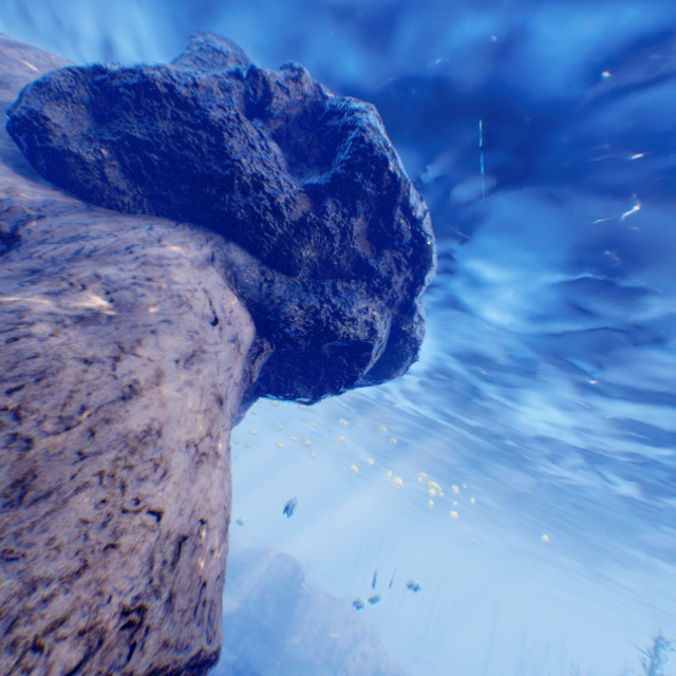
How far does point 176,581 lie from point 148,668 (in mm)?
478

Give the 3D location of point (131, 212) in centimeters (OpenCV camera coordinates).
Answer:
(-285, -173, 467)

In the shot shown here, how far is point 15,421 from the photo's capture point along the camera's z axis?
2.18 metres

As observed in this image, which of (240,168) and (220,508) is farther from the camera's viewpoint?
(240,168)

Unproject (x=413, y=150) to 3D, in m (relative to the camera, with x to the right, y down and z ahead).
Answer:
(1.48, -3.68, 6.63)

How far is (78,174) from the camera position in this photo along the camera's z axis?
14.4ft

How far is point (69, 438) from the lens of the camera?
233 centimetres

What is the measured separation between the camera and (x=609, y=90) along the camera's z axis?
15.2ft

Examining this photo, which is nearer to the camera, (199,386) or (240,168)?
(199,386)

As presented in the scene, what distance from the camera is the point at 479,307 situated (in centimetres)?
918

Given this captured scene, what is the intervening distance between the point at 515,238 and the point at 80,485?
7.86 meters

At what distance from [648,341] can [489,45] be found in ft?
22.5

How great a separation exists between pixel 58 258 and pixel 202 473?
2.68 m

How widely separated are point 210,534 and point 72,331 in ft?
7.09

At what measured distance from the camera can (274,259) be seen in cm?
499

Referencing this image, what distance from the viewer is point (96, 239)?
12.5 feet

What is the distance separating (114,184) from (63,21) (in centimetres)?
778

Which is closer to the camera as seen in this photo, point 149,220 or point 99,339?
point 99,339

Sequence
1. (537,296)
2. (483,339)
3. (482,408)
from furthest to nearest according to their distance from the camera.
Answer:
1. (482,408)
2. (483,339)
3. (537,296)

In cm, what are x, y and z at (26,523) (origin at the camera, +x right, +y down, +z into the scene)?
(-187, 111, 203)

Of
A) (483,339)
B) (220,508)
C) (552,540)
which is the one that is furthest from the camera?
(552,540)

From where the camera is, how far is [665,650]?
36.3 m

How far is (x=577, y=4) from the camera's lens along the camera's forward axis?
4.19 meters
